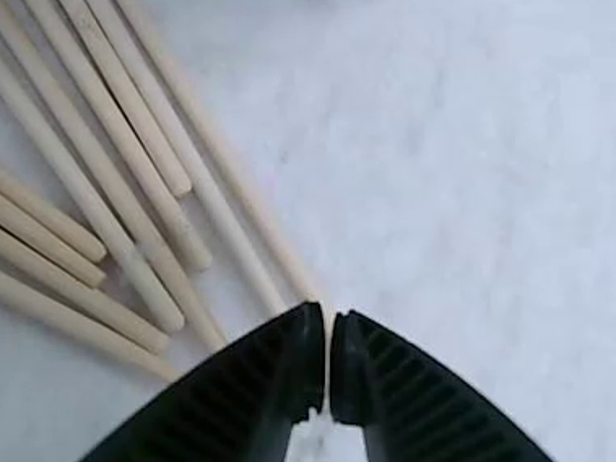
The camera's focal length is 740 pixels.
Along the viewing direction, how far away is the thin pale wooden chopsticks at pixel 77,176? Answer in cm. Answer in a sentence.
Answer: The estimated depth of the thin pale wooden chopsticks at pixel 77,176 from the camera is 18.3 cm.
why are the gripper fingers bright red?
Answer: They aren't red, the gripper fingers are black.
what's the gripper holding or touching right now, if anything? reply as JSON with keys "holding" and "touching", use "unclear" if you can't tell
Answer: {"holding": "unclear", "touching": "unclear"}
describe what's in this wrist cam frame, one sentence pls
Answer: A black two-fingered gripper with ridged fingers is at the bottom of the frame over a whitish surface, with a bunch of pale wooden sticks spread across the left side.
